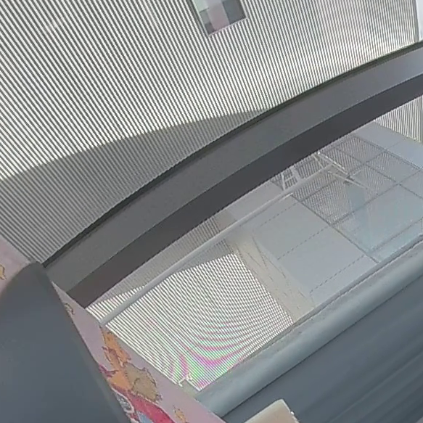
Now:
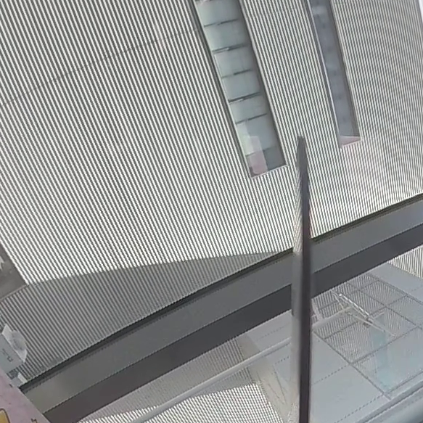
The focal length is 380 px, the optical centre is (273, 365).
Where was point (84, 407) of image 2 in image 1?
[95, 289]
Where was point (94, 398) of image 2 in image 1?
[104, 279]
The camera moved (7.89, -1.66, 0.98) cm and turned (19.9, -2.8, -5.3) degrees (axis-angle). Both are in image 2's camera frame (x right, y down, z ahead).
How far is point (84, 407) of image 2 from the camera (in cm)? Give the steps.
In image 1: (95, 289)
Lens distortion: too large to triangulate
Estimated depth ≈ 79.0 cm
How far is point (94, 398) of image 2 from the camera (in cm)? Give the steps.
In image 1: (104, 279)
Lens distortion: too large to triangulate
Estimated depth ≈ 79.3 cm
